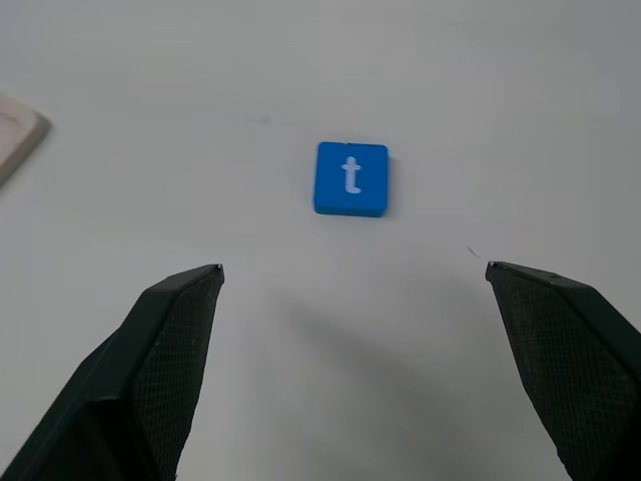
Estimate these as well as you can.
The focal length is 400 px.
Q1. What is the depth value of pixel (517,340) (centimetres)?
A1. ~8.9 centimetres

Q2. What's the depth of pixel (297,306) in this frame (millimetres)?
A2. ~154 millimetres

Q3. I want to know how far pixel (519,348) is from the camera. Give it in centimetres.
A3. ~8.8 centimetres

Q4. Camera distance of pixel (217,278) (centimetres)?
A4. ~10.0 centimetres

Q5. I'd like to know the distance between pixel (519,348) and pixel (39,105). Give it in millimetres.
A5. ~239 millimetres

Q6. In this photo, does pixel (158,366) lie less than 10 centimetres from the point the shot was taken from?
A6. Yes

